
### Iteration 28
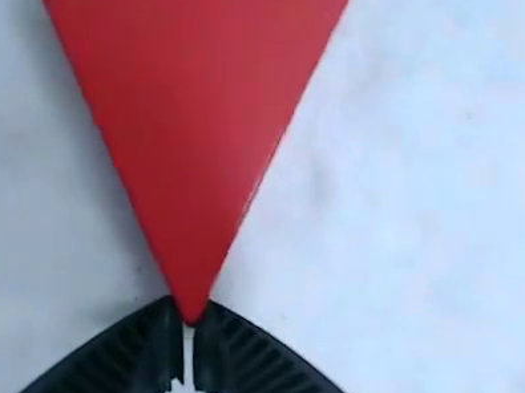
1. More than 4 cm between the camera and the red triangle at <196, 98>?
yes

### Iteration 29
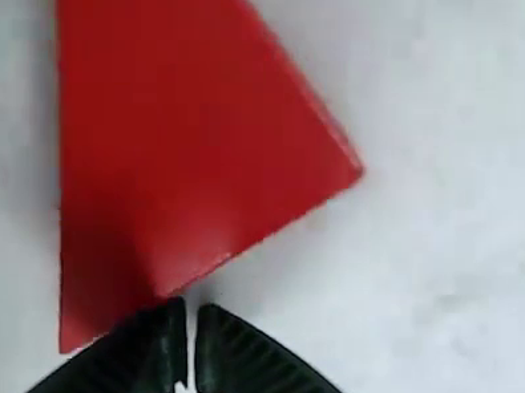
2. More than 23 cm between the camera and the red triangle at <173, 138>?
no
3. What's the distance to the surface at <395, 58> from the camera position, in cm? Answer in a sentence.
From where the picture was taken, the surface at <395, 58> is about 10.1 cm away.
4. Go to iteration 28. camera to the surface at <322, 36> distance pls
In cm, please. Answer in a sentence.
The scene depth at the surface at <322, 36> is 10.6 cm.
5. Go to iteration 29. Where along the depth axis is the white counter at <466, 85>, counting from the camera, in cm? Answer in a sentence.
The white counter at <466, 85> sits 10.4 cm from the camera.

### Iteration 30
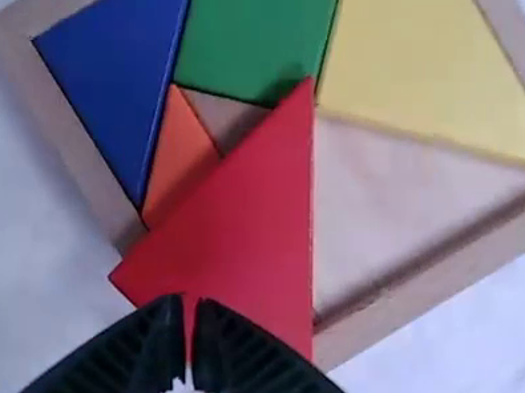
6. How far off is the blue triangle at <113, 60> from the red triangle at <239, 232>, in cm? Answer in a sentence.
The straight-line distance between the red triangle at <239, 232> and the blue triangle at <113, 60> is 5.4 cm.

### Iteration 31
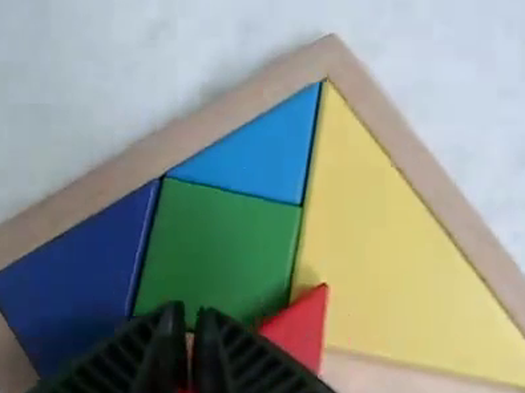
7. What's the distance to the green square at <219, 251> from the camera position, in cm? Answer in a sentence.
Seen from the camera, the green square at <219, 251> lies at a depth of 15.4 cm.
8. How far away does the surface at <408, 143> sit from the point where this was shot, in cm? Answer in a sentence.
From the lens, the surface at <408, 143> is about 17.1 cm away.
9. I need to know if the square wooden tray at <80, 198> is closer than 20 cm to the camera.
yes
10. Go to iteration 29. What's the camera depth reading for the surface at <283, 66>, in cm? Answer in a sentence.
The distance from the camera to the surface at <283, 66> is 9.8 cm.
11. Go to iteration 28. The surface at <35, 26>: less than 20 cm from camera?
yes
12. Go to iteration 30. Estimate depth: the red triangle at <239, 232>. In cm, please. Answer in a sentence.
Judging by eye, the red triangle at <239, 232> is 14.9 cm from the camera.
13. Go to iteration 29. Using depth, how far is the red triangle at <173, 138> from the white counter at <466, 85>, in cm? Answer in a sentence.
The vector from the red triangle at <173, 138> to the white counter at <466, 85> has a length of 4.8 cm.
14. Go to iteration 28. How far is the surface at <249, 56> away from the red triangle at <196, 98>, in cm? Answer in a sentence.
Between the surface at <249, 56> and the red triangle at <196, 98>, the distance is 1.2 cm.
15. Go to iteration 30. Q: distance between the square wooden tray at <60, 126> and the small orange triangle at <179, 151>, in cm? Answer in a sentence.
In the real scene, the square wooden tray at <60, 126> and the small orange triangle at <179, 151> are separated by 3.1 cm, point to point.
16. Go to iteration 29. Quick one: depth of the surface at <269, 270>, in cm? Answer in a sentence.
The scene depth at the surface at <269, 270> is 11.7 cm.
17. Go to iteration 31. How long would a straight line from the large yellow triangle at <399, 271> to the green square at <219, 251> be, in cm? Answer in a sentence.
The real-world distance between the large yellow triangle at <399, 271> and the green square at <219, 251> is approximately 4.7 cm.
